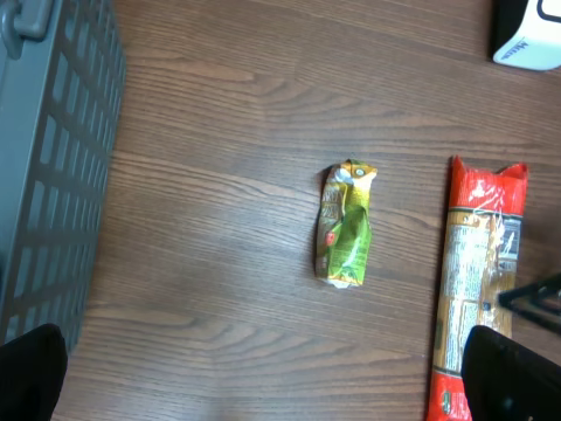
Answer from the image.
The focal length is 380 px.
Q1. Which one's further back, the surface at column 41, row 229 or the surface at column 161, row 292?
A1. The surface at column 161, row 292

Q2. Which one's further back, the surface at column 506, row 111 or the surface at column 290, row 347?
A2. The surface at column 506, row 111

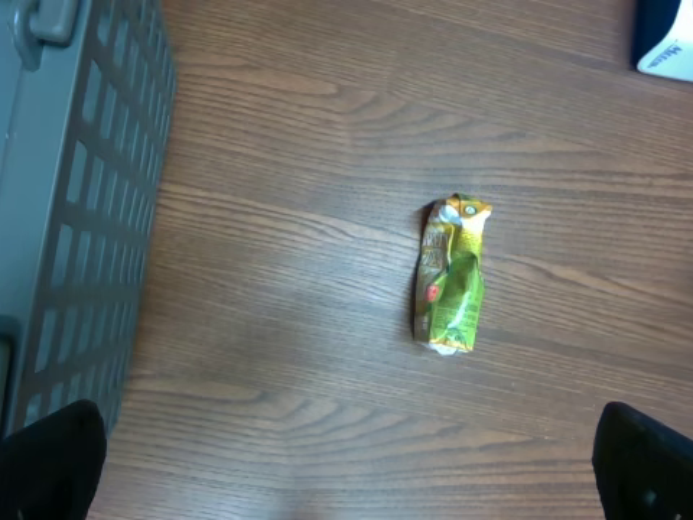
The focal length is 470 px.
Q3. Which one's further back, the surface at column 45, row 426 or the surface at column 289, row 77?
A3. The surface at column 289, row 77

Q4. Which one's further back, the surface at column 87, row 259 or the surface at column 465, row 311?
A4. The surface at column 465, row 311

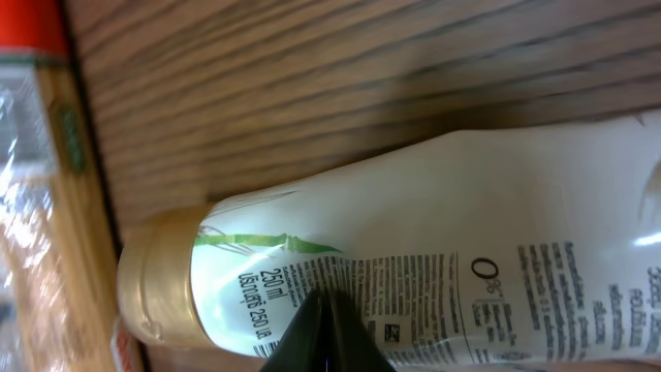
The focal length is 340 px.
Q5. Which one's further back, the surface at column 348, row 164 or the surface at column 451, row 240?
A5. The surface at column 348, row 164

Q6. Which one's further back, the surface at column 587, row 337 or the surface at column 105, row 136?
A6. The surface at column 105, row 136

